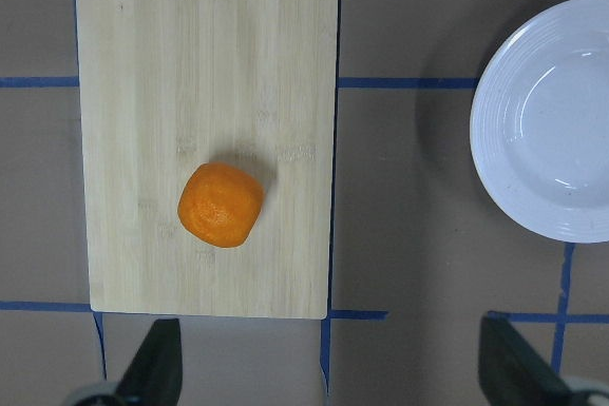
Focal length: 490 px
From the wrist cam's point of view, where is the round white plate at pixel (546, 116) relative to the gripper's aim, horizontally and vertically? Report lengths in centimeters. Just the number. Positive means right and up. (22.9, 5.9)
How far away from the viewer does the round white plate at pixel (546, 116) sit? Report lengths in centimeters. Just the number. 46.1
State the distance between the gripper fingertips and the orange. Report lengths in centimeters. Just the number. 26.1
